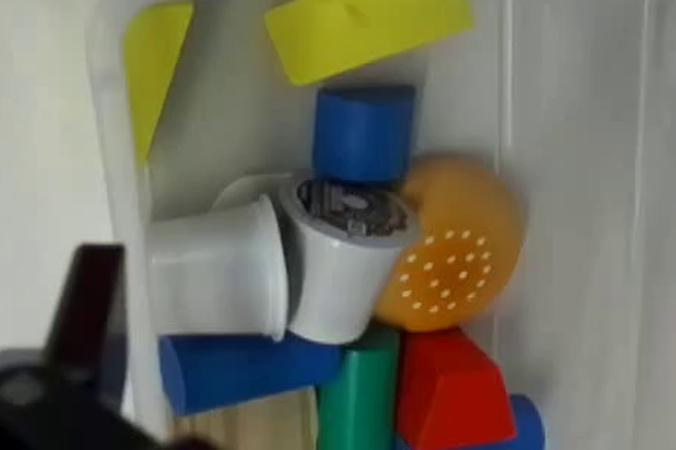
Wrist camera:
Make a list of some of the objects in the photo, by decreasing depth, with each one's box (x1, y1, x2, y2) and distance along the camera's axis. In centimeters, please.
1. orange toy bread bun: [375, 157, 523, 331], 39.5 cm
2. white plastic cup: [145, 196, 289, 340], 35.7 cm
3. white plastic cup: [279, 174, 418, 346], 35.0 cm
4. yellow block: [123, 0, 194, 163], 32.1 cm

